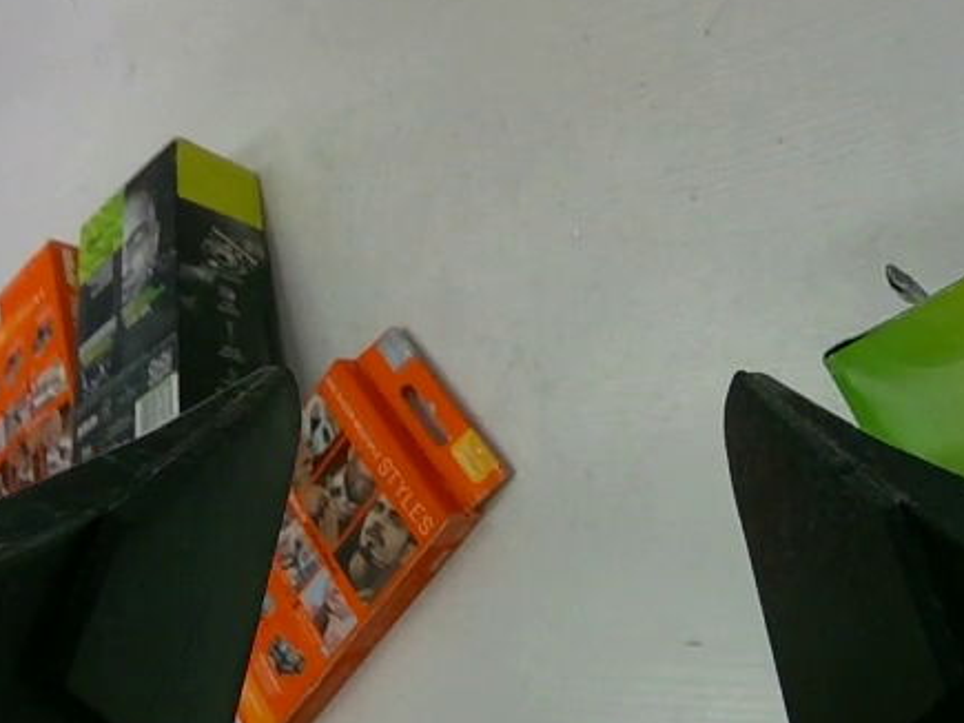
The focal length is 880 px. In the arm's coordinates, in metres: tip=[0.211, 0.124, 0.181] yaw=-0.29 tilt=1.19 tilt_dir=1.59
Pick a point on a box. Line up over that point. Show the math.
Box: pixel (173, 258)
Going straight down, the gripper lands at: (830, 417)
Gap right in the picture: about -0.288 m
Gap up in the picture: about 0.079 m
Picture right, in the arm's axes = (cos(yaw), sin(yaw)) = (cos(-0.29), sin(-0.29)) = (0.958, -0.286)
Picture up, in the arm's axes = (-sin(yaw), cos(yaw)) = (0.286, 0.958)
Move = gap right * picture right + gap up * picture up = -0.288 * (0.958, -0.286) + 0.079 * (0.286, 0.958) = (-0.253, 0.158) m
New position = tip + move = (0.211, 0.124) + (-0.253, 0.158) = (-0.042, 0.282) m
Distance to move = sqrt((-0.253)^2 + 0.158^2) = 0.298 m
Lined up to begin with (within 0.02 m)? 0.298 >= 0.02, so no
